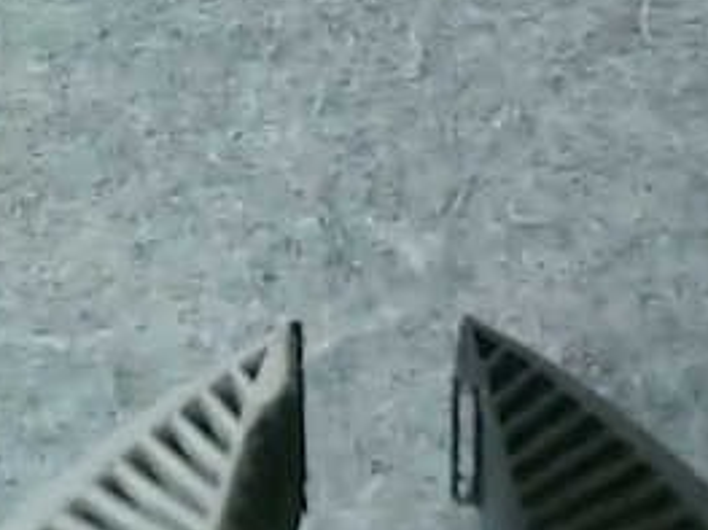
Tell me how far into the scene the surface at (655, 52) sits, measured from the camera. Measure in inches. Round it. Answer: The surface at (655, 52) sits about 11 in away.
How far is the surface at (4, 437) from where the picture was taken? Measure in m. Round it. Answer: About 0.26 m.
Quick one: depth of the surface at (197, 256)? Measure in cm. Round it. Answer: About 27 cm.
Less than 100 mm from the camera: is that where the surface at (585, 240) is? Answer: No.
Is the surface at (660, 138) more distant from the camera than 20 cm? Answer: Yes.
